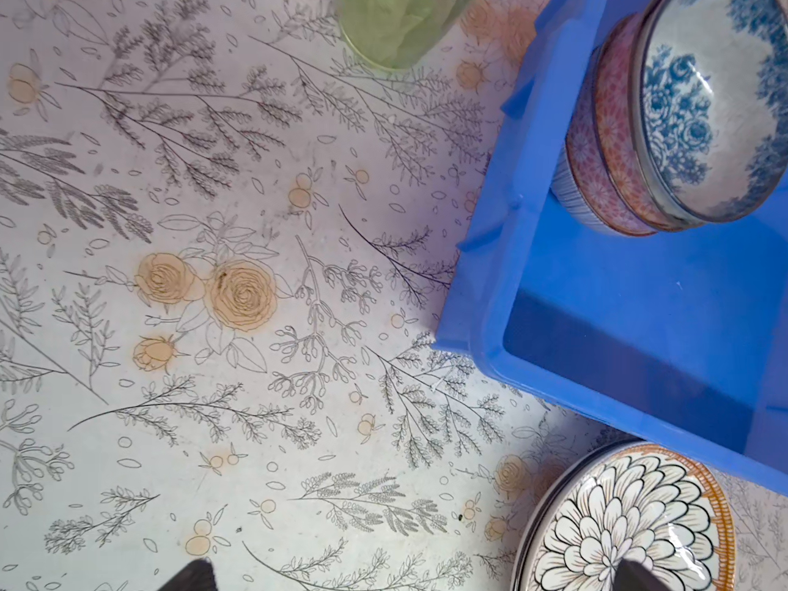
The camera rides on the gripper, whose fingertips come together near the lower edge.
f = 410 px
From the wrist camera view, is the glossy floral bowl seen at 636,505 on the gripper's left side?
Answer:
nope
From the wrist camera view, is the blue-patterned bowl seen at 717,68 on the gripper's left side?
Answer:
nope
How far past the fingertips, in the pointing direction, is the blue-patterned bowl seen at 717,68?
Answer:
Approx. 230 millimetres.
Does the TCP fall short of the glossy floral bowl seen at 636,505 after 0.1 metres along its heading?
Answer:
yep
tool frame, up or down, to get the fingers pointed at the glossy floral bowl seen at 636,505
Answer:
Down.
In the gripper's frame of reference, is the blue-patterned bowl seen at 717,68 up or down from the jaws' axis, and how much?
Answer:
Up 118 millimetres.
